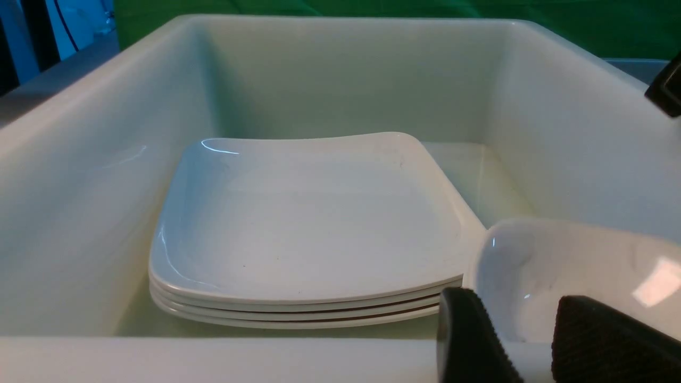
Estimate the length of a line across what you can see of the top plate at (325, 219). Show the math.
Actual span ≈ 23.4 cm
Edge pixels: (157, 224), (473, 213)
Span in pixels = √((473 − 157)² + (224 − 213)²) = 316 px
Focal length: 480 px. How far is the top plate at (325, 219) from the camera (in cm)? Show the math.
Depth = focal length × actual span / span in pixels = 480 × 23.4 / 316 = 35.5 cm
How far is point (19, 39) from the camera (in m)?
1.560
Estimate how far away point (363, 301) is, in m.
0.294
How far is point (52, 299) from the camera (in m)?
0.259
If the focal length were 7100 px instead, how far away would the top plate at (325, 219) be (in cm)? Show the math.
Depth = focal length × actual span / span in pixels = 7100 × 23.4 / 316 = 525.8 cm
